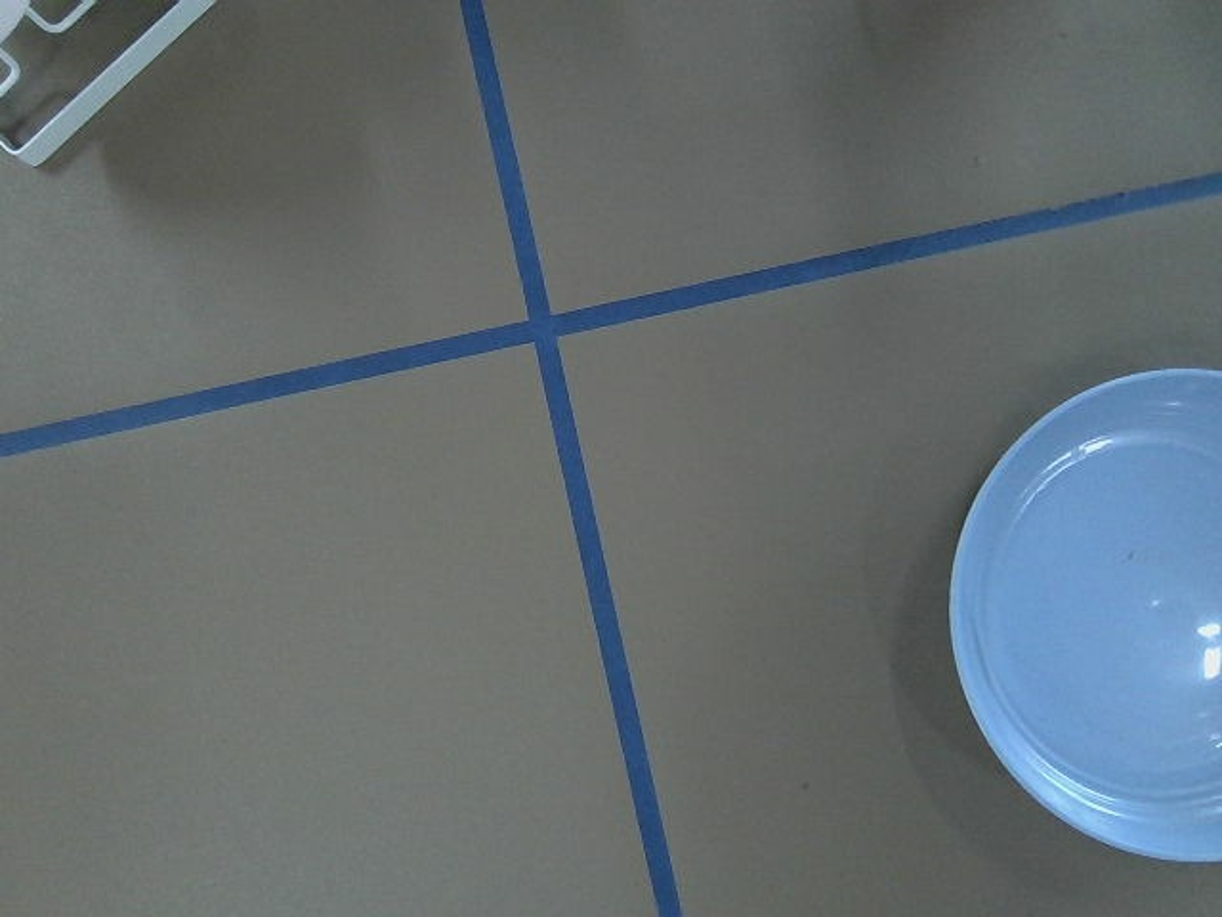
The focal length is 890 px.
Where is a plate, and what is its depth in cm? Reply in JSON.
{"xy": [1089, 558], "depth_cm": 38.2}
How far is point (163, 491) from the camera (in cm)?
37.6
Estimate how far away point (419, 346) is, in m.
0.382
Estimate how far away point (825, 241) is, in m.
0.388
